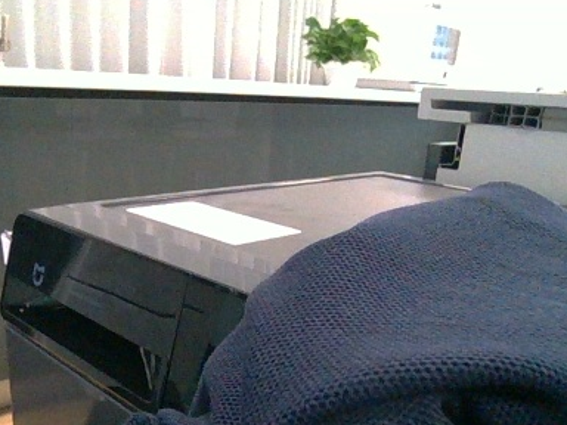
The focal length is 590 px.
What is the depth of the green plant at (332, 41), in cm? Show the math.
Actual size ≈ 25.1 cm
Edge pixels: (303, 39), (366, 44)
Apparent size = sqrt((366 - 303)^2 + (44 - 39)^2) = 63 px
Depth = focal length * actual size / apparent size = 590 * 25.1 / 63 = 235.1 cm
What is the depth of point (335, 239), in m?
0.096
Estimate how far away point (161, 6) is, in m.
2.111
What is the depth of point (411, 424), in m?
0.066
